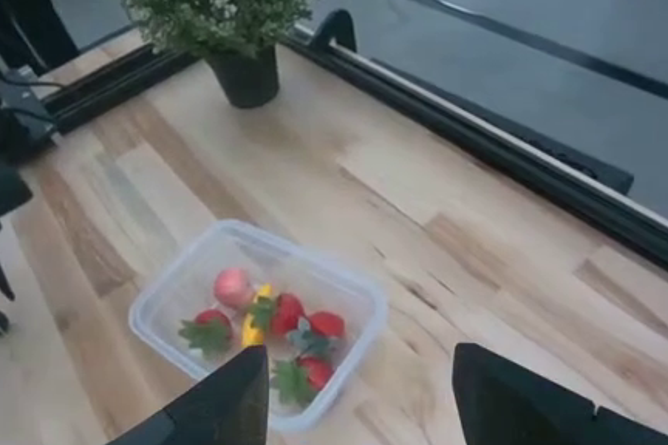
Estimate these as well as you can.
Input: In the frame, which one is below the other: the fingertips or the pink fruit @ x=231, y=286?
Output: the fingertips
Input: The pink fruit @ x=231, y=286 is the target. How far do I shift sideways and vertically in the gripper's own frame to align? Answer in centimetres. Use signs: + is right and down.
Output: [-7.8, 9.4]
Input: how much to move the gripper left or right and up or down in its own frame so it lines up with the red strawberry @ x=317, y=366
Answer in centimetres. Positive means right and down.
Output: [-0.8, 12.6]
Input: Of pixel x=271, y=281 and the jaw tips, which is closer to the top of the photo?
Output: pixel x=271, y=281
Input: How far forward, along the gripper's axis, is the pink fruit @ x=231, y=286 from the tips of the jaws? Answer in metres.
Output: 0.279
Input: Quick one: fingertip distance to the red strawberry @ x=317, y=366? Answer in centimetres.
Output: 24.6
